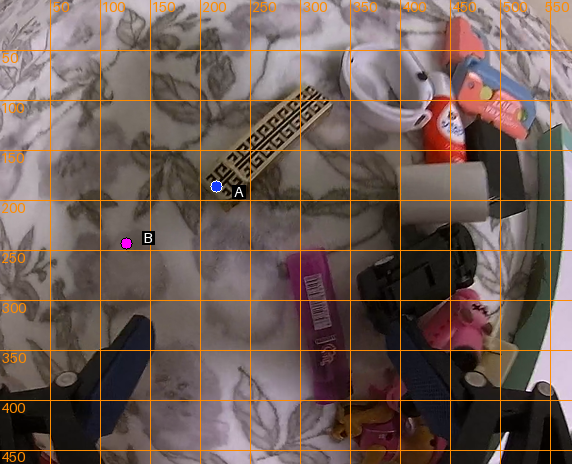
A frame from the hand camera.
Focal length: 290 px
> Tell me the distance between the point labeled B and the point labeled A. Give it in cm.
about 6.1 cm
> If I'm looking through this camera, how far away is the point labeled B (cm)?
about 14.2 cm
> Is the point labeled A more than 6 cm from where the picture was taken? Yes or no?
yes
